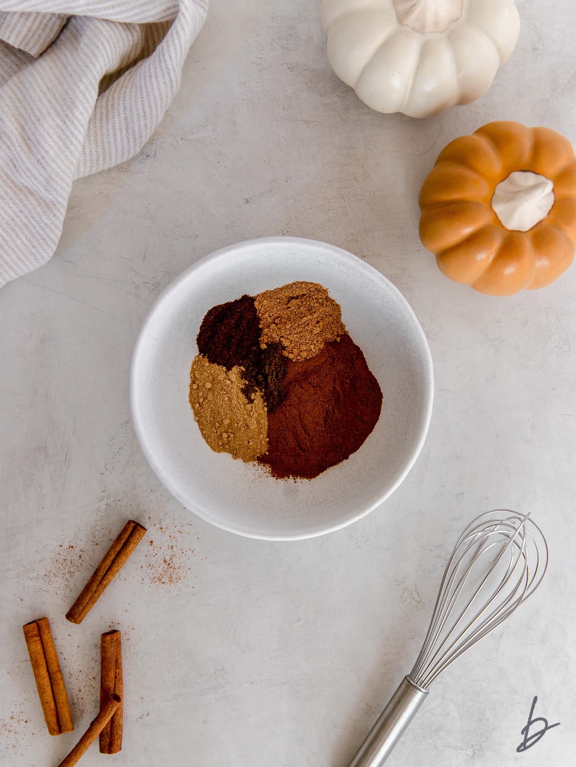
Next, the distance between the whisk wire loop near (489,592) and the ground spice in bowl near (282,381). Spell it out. Seventeen centimetres.
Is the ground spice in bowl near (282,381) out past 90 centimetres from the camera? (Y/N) N.
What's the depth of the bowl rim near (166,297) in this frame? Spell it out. Thirty-four centimetres.
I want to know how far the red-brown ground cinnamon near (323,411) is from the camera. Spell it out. Thirty-six centimetres.
